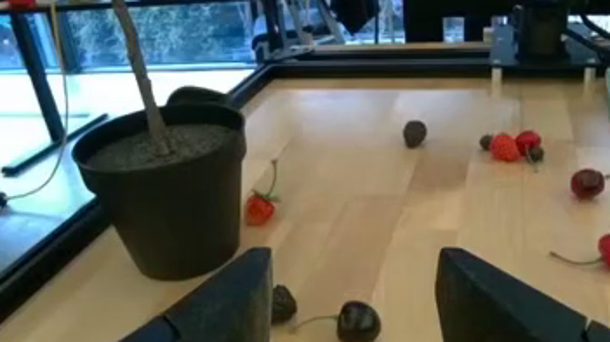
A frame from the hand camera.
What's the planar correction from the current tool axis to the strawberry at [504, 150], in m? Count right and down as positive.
[+0.165, +0.094]
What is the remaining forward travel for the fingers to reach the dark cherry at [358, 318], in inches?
6.8
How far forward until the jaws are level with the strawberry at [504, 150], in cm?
38.5
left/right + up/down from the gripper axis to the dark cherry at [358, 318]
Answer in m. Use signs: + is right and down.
[+0.018, +0.128]
